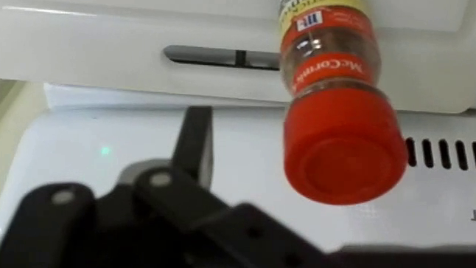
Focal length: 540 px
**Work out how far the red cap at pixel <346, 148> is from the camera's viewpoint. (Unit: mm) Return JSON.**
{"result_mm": 178}

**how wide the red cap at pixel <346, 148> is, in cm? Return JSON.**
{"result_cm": 4.1}

